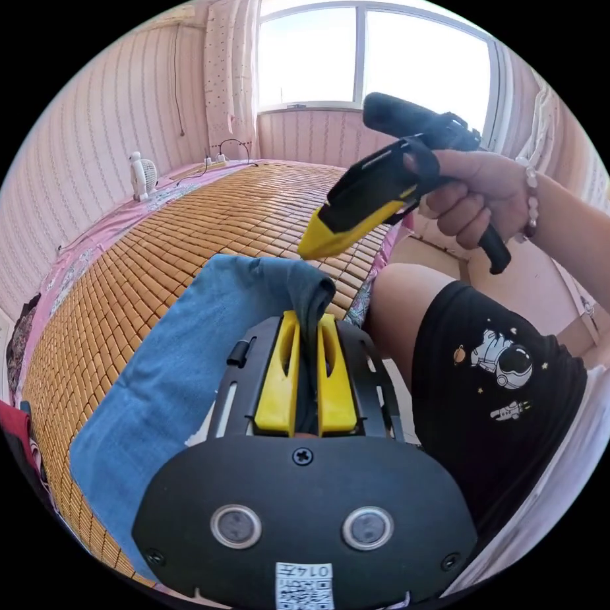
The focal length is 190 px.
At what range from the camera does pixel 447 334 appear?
0.641 ft

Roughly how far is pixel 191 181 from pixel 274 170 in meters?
0.602

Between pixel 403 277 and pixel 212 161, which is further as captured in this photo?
pixel 212 161

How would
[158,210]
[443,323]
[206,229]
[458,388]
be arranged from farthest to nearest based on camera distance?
[158,210] → [206,229] → [443,323] → [458,388]

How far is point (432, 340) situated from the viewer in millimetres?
211

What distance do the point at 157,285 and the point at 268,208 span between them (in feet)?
1.338

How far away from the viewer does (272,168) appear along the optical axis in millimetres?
942

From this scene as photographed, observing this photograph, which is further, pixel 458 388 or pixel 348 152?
pixel 348 152

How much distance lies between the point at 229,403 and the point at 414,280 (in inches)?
12.55

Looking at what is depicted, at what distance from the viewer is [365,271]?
0.373 metres

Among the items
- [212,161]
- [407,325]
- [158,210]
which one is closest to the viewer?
[407,325]

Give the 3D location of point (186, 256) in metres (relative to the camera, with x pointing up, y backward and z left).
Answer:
(0.128, -0.416, 0.307)

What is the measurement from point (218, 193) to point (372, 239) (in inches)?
27.86

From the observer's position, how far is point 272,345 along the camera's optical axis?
9.2cm

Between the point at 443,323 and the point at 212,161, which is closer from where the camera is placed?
the point at 443,323

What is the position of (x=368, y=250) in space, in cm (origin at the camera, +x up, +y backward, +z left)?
(12.8, -41.3, -14.9)

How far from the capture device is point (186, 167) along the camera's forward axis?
4.464 ft

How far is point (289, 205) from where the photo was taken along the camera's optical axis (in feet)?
1.864

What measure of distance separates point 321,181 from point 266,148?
4.856 feet

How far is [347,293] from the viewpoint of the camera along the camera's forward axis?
13.27 inches

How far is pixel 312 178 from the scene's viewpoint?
784mm

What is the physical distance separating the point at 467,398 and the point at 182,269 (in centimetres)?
57.0

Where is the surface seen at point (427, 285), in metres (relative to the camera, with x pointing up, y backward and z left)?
(0.033, -0.258, -0.196)
